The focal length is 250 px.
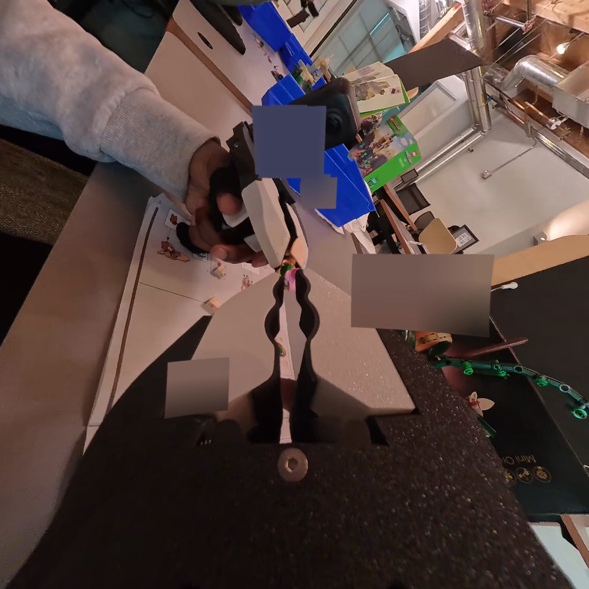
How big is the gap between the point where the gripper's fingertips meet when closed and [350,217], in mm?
538

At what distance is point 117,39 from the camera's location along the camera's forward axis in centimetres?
59.5

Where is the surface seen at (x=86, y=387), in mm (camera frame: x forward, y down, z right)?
(144, 54, -121)

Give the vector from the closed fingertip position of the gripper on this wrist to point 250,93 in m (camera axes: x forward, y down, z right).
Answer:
(0.449, -0.473, -0.104)

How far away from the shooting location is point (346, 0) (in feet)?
14.052

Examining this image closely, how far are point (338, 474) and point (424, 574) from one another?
0.017 meters

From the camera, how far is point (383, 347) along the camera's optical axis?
81 millimetres

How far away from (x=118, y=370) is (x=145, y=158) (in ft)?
0.562

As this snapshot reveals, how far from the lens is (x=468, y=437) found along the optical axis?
0.189 ft

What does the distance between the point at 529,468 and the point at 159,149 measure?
446 mm

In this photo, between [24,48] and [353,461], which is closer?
[353,461]

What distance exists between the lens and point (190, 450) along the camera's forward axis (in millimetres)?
52

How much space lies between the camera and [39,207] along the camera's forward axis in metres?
0.793

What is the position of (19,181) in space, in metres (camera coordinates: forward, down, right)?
(0.783, -0.359, -0.870)

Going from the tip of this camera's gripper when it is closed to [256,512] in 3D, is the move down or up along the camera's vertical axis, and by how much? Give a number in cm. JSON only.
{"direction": "down", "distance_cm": 4.9}

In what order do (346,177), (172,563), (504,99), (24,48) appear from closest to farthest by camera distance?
(172,563) → (24,48) → (346,177) → (504,99)

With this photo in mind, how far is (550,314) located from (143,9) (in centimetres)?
102.5

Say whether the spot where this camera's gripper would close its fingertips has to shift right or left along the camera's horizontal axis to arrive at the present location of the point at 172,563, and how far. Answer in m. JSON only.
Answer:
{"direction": "left", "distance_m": 0.017}

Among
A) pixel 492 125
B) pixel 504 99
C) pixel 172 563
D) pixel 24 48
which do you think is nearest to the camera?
pixel 172 563

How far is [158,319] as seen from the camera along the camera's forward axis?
0.192 m

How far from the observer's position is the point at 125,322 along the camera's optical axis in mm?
174

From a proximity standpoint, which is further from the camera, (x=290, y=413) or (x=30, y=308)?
(x=290, y=413)

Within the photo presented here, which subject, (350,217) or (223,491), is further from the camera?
(350,217)

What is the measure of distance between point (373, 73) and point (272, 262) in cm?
128.3

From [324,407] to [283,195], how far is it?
19.1cm

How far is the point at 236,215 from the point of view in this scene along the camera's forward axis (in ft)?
0.572

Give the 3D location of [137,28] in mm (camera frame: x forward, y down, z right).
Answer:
(591, -636, -375)
